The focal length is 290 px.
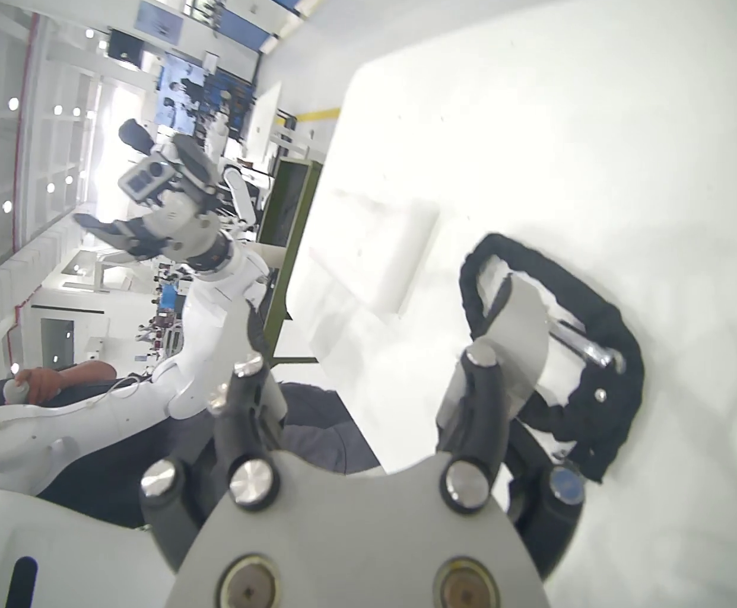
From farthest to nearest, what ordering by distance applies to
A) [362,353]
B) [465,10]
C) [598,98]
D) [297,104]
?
1. [297,104]
2. [465,10]
3. [362,353]
4. [598,98]

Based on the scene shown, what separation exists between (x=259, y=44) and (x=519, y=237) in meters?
6.469

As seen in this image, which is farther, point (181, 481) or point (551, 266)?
point (551, 266)

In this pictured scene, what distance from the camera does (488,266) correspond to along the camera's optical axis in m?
0.309

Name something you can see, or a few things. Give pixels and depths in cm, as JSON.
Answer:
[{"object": "lock", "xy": [613, 324], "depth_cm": 20.9}, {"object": "key", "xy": [582, 346], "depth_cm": 22.2}]

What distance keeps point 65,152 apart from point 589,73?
24.534 ft

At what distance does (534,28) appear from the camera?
0.282 m

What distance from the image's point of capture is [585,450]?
212mm

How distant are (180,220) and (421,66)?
0.427 m

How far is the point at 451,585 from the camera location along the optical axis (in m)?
0.045

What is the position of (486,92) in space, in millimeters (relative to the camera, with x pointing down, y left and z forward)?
(-256, -144, 327)

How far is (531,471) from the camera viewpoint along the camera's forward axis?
2.90 inches

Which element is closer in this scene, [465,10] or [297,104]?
[465,10]

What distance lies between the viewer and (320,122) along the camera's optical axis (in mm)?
2817

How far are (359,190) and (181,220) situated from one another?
32.5 centimetres

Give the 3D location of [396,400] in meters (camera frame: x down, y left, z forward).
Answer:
(0.135, -0.039, 0.402)

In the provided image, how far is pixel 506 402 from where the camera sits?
0.077 meters

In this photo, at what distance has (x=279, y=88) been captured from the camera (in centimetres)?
193.1
